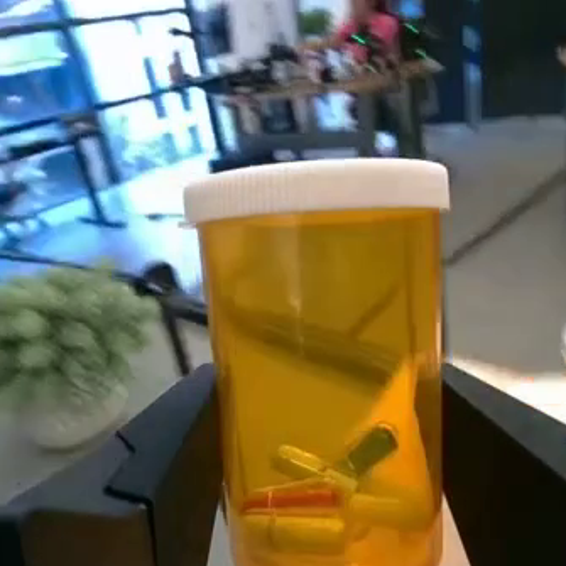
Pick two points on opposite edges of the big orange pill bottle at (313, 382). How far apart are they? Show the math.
Actual span ≈ 3.5 cm
Endpoints: (220, 382), (440, 382)
Span in the image = 440 - 220 = 220 px
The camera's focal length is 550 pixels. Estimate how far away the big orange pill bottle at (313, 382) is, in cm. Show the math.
Distance = focal length · actual span / span in the image = 550 · 3.5 / 220 = 8.8 cm
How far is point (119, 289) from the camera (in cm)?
44.0
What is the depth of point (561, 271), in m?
2.388
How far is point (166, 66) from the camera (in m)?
4.145
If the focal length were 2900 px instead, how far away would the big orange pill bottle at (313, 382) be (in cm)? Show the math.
Distance = focal length · actual span / span in the image = 2900 · 3.5 / 220 = 46.1 cm
